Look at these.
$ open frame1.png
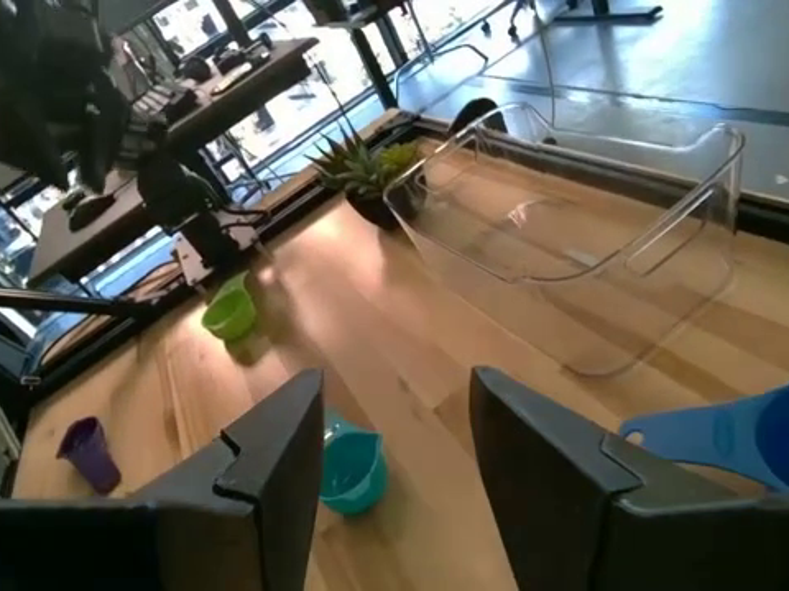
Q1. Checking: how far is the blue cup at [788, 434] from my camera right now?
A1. Maybe 0.271m.

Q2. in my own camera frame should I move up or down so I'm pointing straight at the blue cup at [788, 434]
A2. Shift down, then it points at the blue cup at [788, 434].

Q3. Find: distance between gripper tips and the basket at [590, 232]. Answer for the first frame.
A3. roughly 0.446m

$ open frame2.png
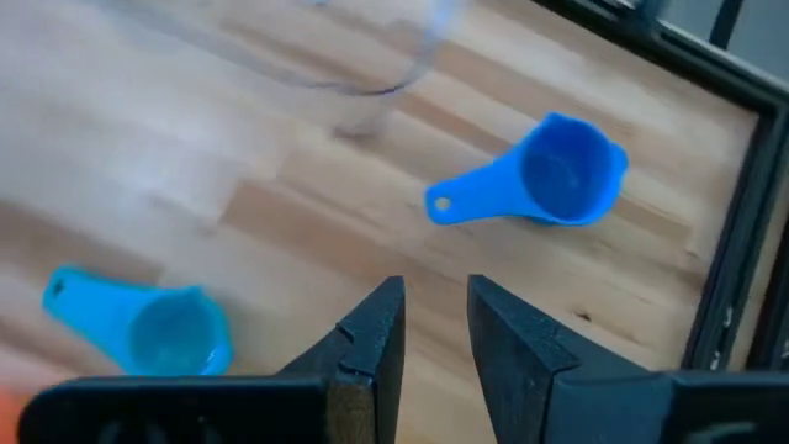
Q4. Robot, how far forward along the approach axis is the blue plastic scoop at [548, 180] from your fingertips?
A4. Still 0.218m.

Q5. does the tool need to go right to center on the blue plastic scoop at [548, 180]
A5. yep

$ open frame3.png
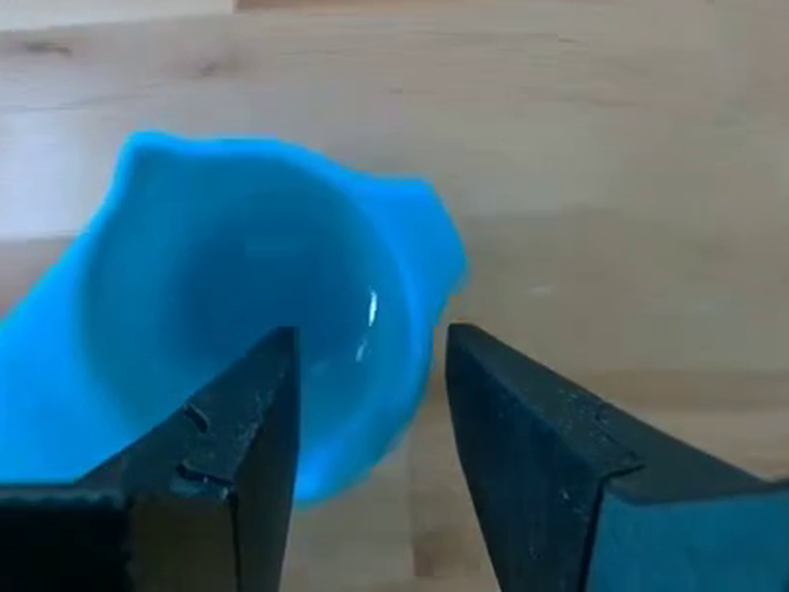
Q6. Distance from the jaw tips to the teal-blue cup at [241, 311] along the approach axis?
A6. Approx. 0.021m.

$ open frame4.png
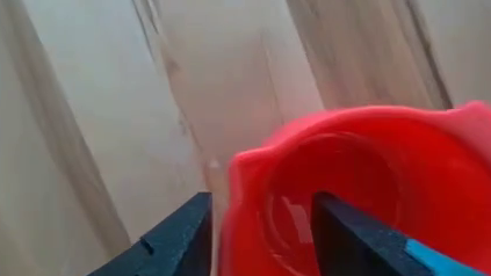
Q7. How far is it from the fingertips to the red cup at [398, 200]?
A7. 0.056m in a straight line.

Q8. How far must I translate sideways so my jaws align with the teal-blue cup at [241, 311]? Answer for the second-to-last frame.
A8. For the teal-blue cup at [241, 311]: 0.027m left.

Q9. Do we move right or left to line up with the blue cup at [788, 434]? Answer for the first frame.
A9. Should be right.

